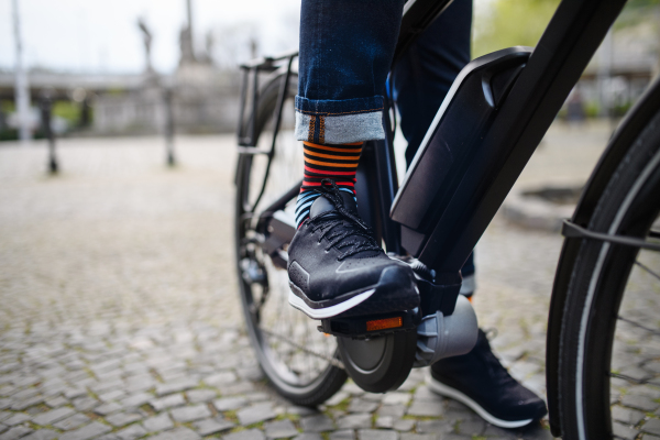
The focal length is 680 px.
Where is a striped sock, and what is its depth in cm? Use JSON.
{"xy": [326, 169], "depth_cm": 128.2}
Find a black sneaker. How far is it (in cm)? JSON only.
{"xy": [344, 264], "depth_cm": 116.3}
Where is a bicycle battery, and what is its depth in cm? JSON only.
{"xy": [454, 149], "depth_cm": 125.7}
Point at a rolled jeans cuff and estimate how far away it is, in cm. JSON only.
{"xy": [339, 120], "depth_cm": 119.7}
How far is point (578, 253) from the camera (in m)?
1.060
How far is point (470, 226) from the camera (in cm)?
127.2
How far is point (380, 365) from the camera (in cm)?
131.9
